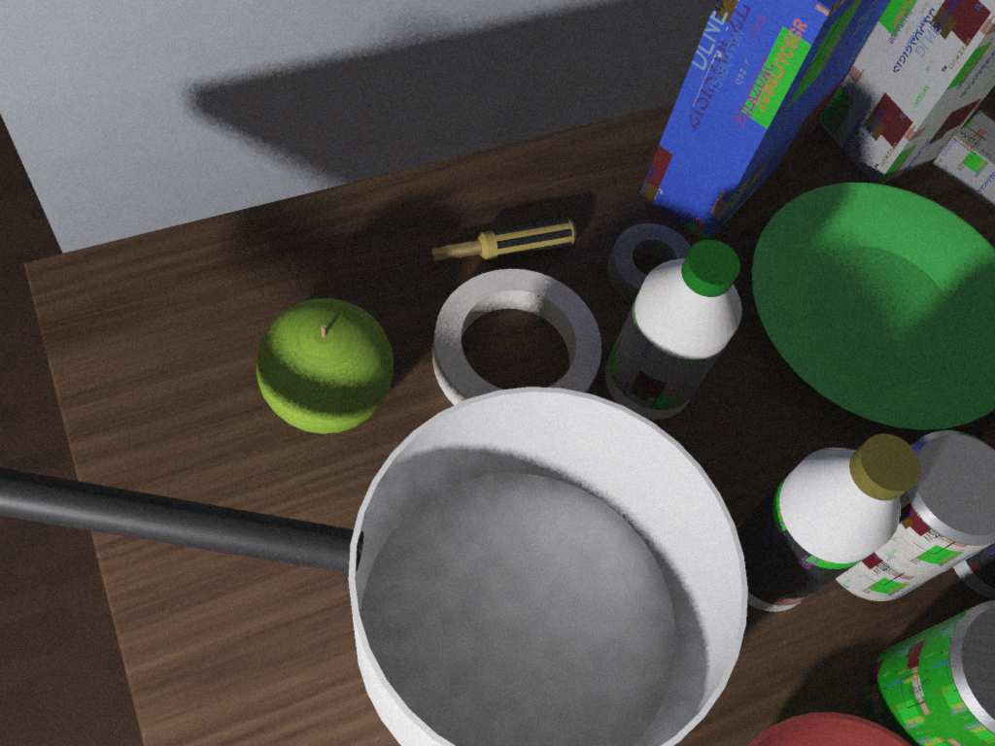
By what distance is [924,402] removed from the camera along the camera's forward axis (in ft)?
2.32

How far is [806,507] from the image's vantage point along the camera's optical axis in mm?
537

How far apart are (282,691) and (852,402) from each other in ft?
1.33

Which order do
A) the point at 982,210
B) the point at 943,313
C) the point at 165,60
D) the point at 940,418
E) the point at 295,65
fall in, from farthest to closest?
the point at 295,65 → the point at 165,60 → the point at 982,210 → the point at 943,313 → the point at 940,418

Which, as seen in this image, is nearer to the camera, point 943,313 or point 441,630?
point 441,630

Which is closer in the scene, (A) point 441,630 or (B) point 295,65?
(A) point 441,630

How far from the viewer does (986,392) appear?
2.325 ft

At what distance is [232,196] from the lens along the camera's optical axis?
3.828 feet

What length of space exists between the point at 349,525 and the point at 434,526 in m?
0.05

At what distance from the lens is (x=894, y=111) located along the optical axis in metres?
0.76

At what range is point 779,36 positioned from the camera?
59.7 centimetres

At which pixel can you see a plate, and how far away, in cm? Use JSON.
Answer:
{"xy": [881, 304], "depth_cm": 75.1}

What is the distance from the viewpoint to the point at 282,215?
72.8 cm

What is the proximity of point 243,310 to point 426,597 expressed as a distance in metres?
0.23

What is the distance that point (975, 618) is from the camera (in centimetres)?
53.6

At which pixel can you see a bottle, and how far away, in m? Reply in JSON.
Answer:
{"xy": [675, 331], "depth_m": 0.599}

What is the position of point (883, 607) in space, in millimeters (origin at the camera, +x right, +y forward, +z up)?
(241, 650, -147)

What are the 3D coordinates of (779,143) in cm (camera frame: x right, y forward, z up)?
(19.8, 73.0, 16.1)

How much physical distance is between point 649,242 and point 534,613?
0.28 m
